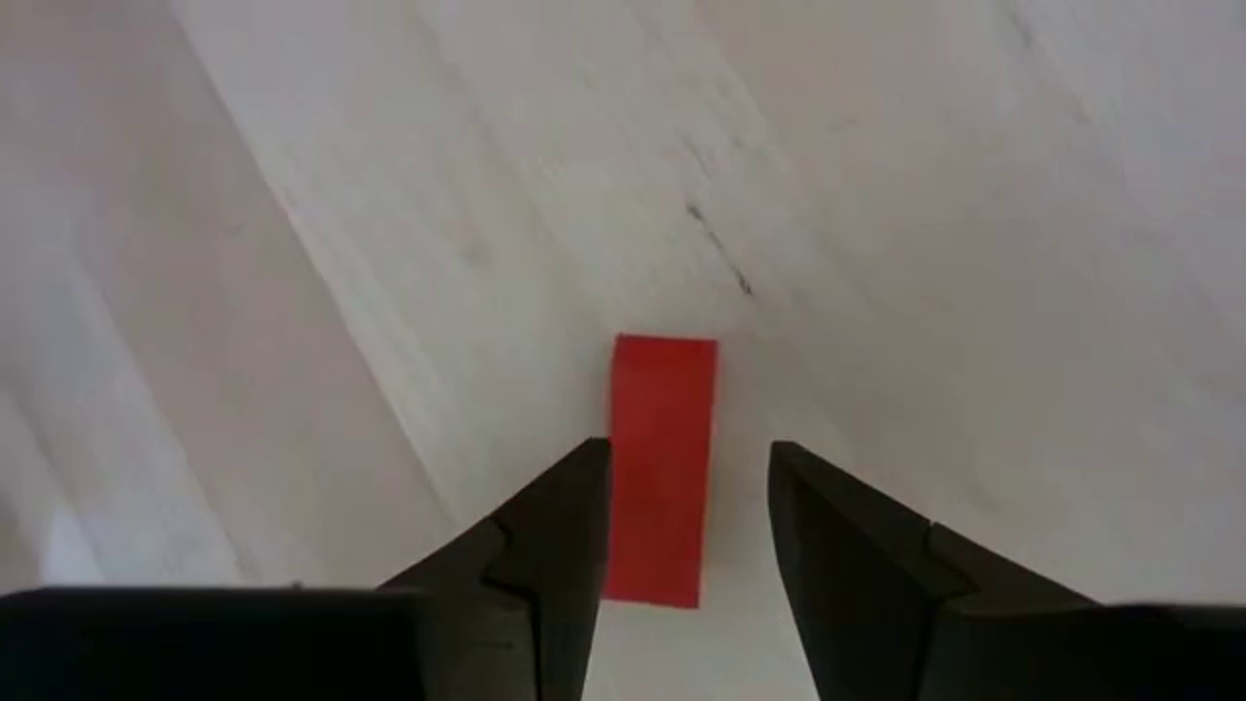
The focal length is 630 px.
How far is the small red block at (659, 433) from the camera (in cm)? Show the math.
Real span ≈ 4.9 cm
Edges: (648, 602), (666, 338)
Span in the image = √((666 - 648)² + (602 - 338)²) = 265 px
Depth = focal length × real span / span in the image = 630 × 4.9 / 265 = 11.6 cm
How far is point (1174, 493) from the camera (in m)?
0.108
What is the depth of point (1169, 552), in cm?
10.8
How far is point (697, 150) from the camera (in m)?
0.120
